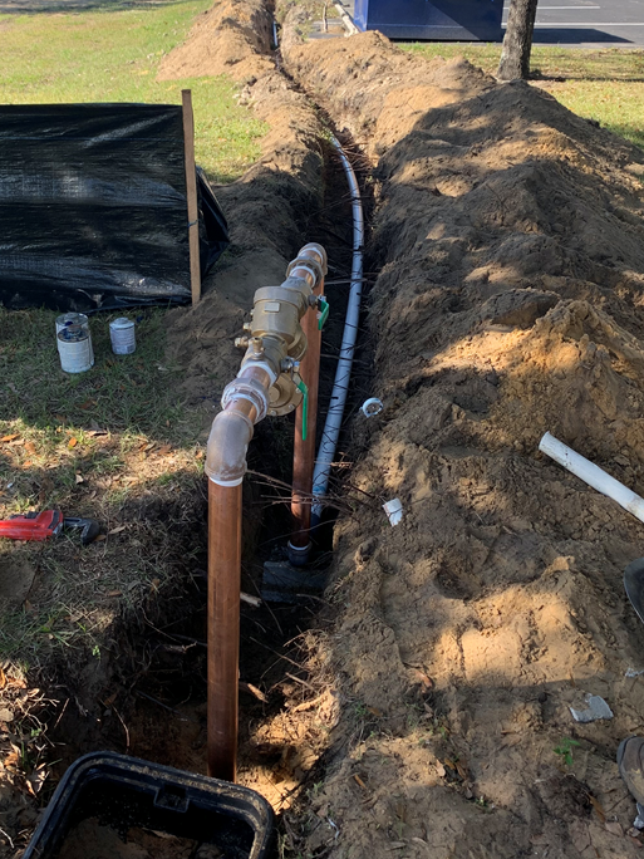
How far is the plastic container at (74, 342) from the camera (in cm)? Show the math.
Edges: (69, 312), (79, 372)
True size ≈ 37.4 cm
Size in pixels = √((79 - 69)² + (372 - 312)²) = 61 px
Focal length ≈ 810 px
Distance from the camera = focal length · true size / size in pixels = 810 · 37.4 / 61 = 496.6 cm
